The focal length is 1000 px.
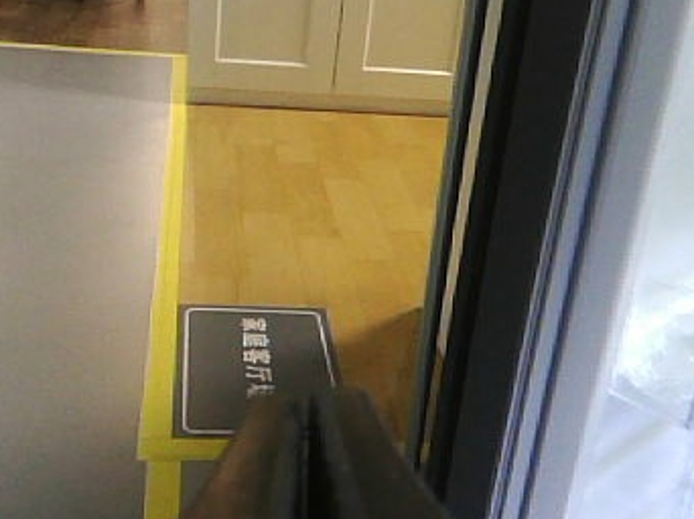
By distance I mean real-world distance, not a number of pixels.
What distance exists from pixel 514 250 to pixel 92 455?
1180mm

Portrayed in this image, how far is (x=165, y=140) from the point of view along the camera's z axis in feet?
9.682

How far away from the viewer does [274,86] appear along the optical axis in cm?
333.4

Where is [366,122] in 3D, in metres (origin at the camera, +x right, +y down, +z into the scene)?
(0.064, -0.452, 3.291)

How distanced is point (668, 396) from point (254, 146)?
2.450 m

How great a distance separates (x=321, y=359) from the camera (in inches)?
76.70

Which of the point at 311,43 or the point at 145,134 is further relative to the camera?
the point at 311,43

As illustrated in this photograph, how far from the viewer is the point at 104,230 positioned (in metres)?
2.366

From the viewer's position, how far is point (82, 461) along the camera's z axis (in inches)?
63.11

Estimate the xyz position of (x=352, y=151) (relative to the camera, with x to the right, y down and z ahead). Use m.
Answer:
(0.016, -0.331, 3.037)

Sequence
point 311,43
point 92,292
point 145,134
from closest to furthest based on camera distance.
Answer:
point 92,292
point 145,134
point 311,43

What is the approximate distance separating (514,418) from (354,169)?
2.277 metres

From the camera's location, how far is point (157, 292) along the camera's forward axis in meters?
2.115

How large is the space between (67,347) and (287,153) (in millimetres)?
1230

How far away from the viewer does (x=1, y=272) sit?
2.134 metres

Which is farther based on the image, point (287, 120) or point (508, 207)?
point (287, 120)

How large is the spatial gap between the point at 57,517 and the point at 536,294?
1.090 metres

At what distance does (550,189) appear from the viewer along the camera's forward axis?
58.4 cm

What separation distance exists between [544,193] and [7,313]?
1615mm

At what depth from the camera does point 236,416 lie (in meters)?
1.752

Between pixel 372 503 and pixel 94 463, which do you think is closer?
pixel 372 503

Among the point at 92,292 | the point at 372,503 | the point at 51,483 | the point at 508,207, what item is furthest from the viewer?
the point at 92,292

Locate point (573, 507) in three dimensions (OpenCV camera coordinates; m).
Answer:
(0.147, 0.162, 0.672)
